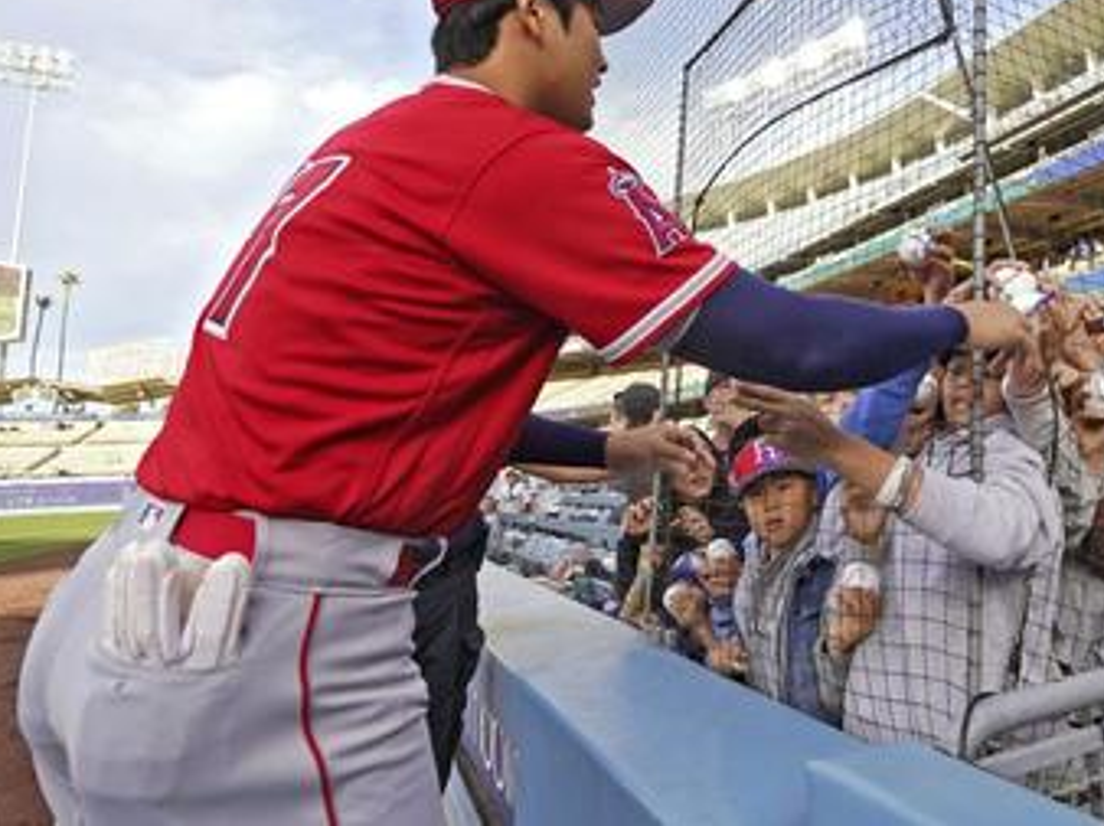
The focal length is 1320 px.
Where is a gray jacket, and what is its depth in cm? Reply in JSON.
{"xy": [952, 589], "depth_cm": 195.0}
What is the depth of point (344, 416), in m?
1.440
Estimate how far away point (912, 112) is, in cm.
248.6
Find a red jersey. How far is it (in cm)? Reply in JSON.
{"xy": [419, 315], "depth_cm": 147.1}
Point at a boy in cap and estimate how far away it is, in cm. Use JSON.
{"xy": [792, 589], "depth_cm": 236.3}
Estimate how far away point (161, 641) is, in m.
1.325
